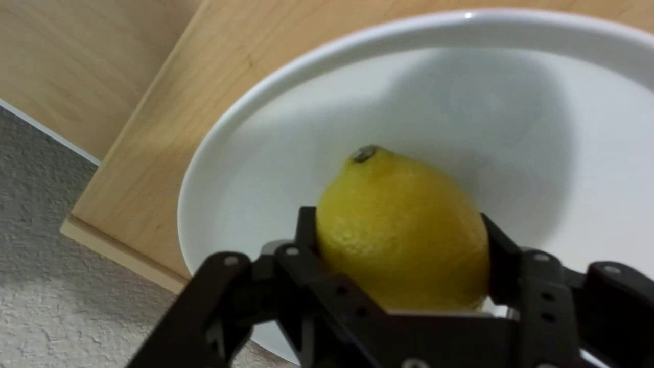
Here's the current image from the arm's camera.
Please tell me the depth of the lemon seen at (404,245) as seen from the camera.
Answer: 12.5 centimetres
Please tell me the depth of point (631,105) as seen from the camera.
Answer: 12.6 centimetres
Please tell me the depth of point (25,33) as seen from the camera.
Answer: 19.4 centimetres
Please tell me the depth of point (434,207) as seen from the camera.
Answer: 13.2 centimetres
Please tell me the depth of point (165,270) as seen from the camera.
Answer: 24.8 centimetres
